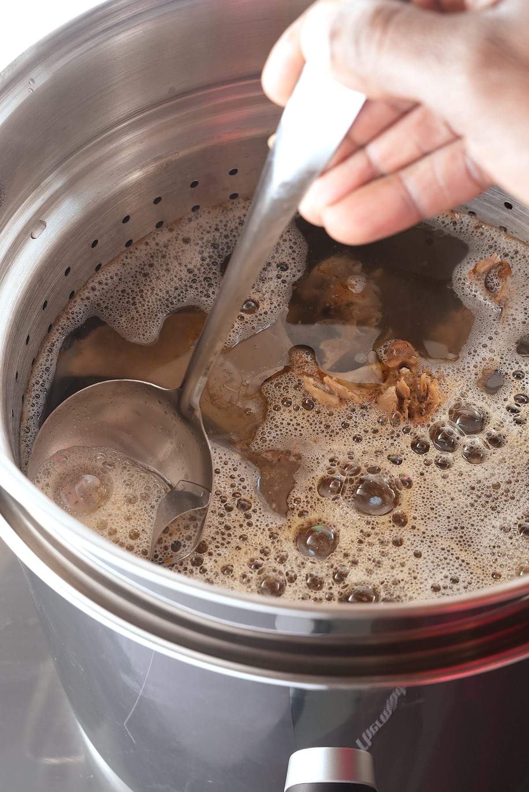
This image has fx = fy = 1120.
Q1. Tell me the distance from the camera to the shredded turkey meat @ (408, 385).
A1. The shredded turkey meat @ (408, 385) sits about 0.574 m away.

Q2. Which has more distance from the camera: the piece of meat @ (336, 295) or the ladle handle?
A2. The piece of meat, it's more distant.

Q3. The spot at pixel (391, 63) is how far from the camera?
A3. Estimated at 0.418 m.

Q4. depth of the spot at pixel (120, 78)
A4. About 0.557 m from the camera.

Q5. What's the camera's distance to the ladle?
A5. Its depth is about 0.552 m.

